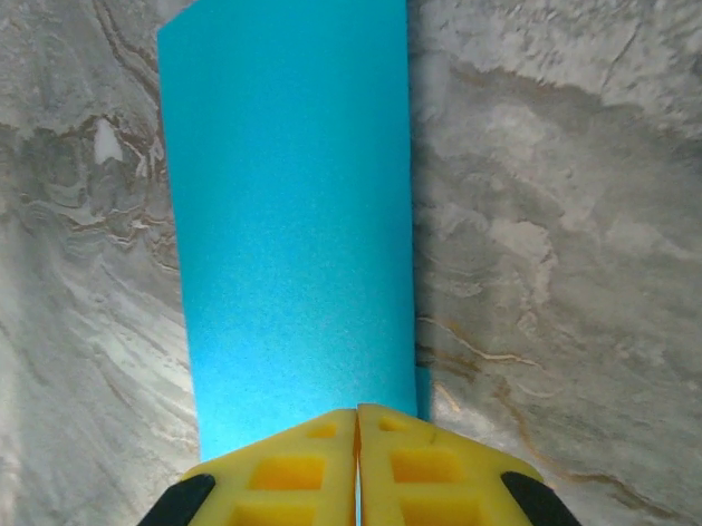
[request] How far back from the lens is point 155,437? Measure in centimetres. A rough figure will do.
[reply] Roughly 19 centimetres from the viewpoint.
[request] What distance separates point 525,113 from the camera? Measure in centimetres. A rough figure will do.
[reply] Looks like 8 centimetres.
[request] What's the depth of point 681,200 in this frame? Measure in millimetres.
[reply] Approximately 73 millimetres.
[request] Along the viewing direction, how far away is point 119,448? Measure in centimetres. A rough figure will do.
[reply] Maybe 21 centimetres.
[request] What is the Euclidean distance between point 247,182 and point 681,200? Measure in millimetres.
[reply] About 105 millimetres, straight-line.
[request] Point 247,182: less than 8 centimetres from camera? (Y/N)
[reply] N
